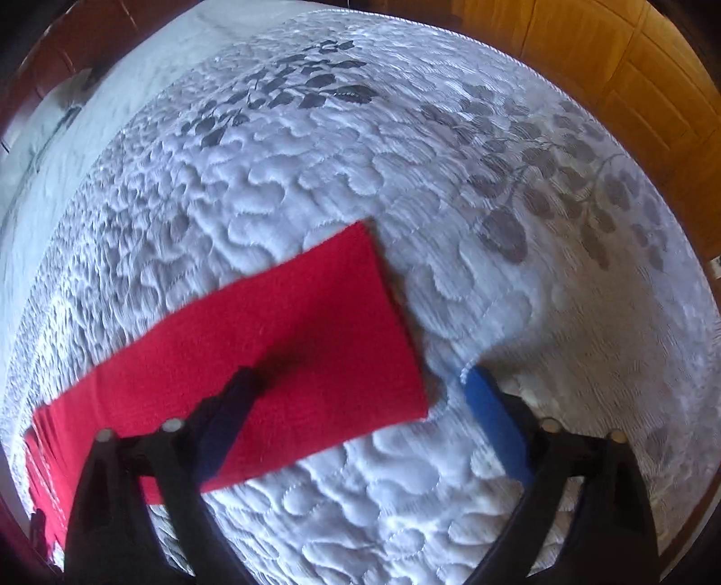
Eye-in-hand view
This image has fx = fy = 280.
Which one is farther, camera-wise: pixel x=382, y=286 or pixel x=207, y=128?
pixel x=207, y=128
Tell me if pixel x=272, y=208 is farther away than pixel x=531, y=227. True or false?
true
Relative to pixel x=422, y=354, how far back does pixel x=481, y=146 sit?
about 2.4 centimetres
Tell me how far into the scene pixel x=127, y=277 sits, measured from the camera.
about 14.0 centimetres
